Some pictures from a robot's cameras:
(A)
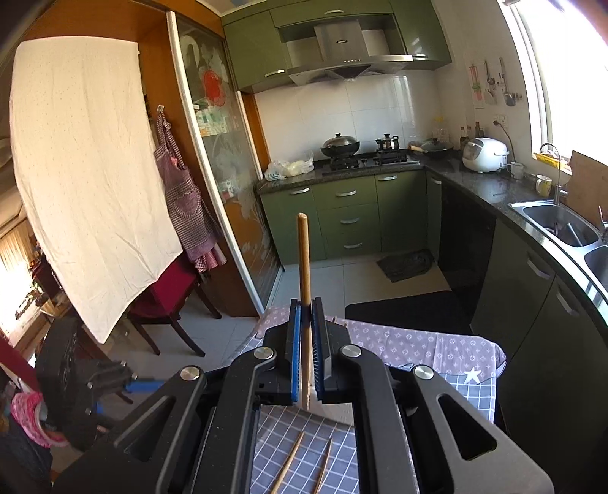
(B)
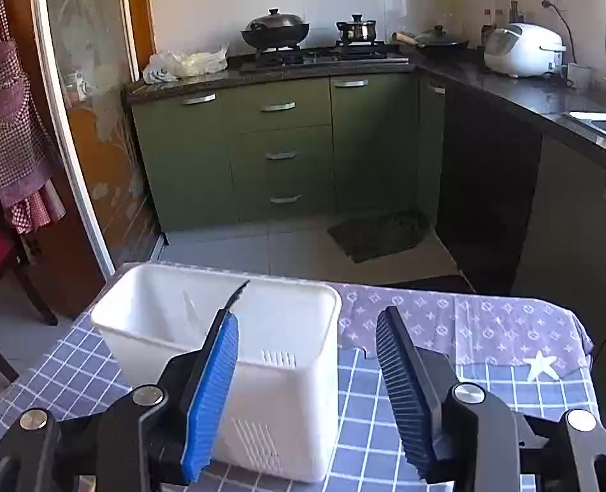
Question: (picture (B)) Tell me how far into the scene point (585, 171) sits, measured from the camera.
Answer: Approximately 0.67 metres.

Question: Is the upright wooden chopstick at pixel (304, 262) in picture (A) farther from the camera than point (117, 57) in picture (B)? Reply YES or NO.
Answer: NO.

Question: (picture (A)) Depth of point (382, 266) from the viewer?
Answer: Approximately 1.83 metres.

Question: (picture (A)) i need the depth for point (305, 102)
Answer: Approximately 1.79 metres.

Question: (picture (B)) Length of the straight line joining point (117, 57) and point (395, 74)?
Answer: Approximately 1.21 metres.

